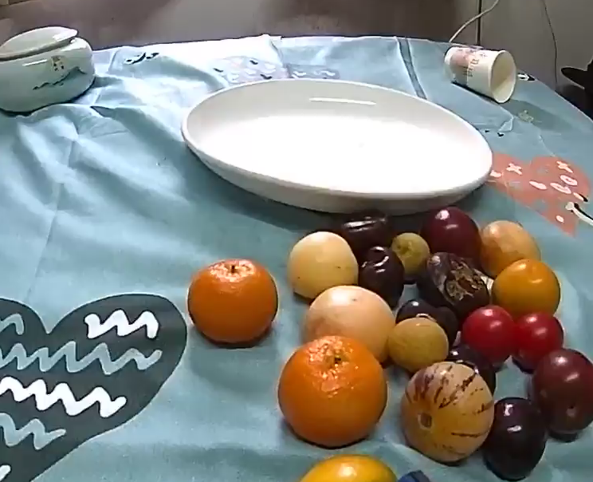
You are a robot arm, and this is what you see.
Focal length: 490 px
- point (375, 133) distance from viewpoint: 46.0 centimeters
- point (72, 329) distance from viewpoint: 23.8 centimeters
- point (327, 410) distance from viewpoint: 18.1 centimeters
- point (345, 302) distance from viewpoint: 23.3 centimeters
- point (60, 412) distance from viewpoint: 19.2 centimeters
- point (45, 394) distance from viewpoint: 19.9 centimeters
